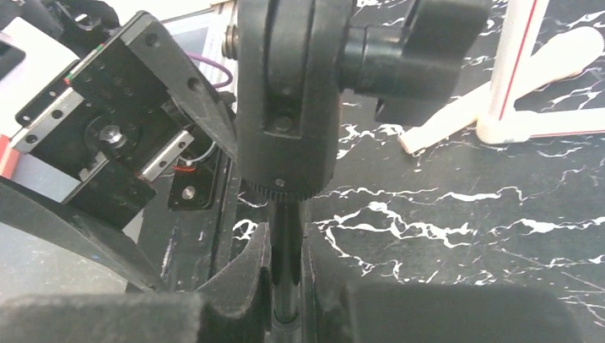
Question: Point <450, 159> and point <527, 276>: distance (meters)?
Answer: Close to 0.147 m.

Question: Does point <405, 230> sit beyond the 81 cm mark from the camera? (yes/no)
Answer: No.

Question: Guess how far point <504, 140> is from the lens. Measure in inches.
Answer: 15.9 in or so.

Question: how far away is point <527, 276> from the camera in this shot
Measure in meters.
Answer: It's roughly 0.352 m from the lens.

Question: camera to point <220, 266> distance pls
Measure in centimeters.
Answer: Its depth is about 45.6 cm.

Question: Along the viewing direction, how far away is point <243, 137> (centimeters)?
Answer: The depth is 8.2 cm.

